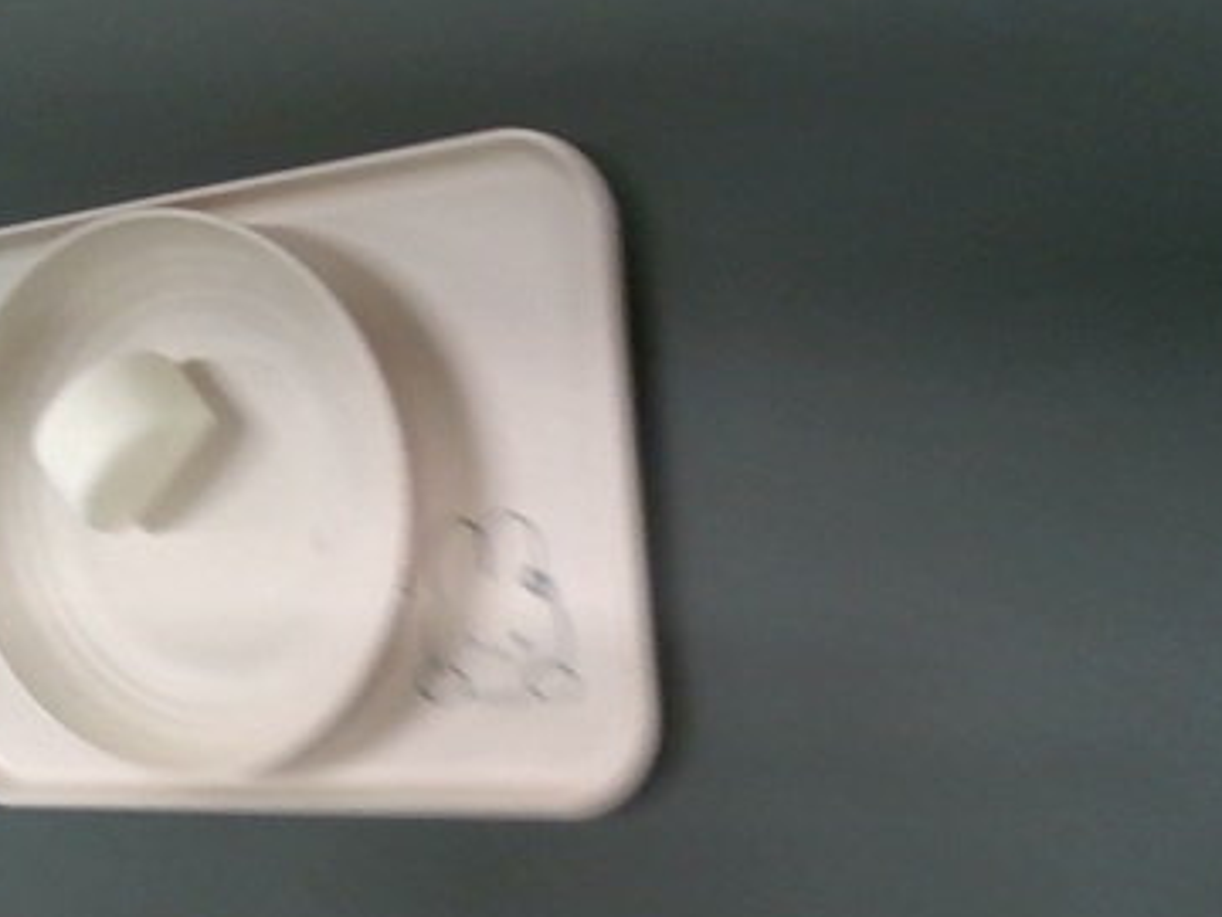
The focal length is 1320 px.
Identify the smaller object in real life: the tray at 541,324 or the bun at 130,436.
The bun

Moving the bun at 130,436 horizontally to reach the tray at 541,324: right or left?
Right

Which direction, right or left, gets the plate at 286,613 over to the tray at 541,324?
Right

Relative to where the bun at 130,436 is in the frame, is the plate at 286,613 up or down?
Down

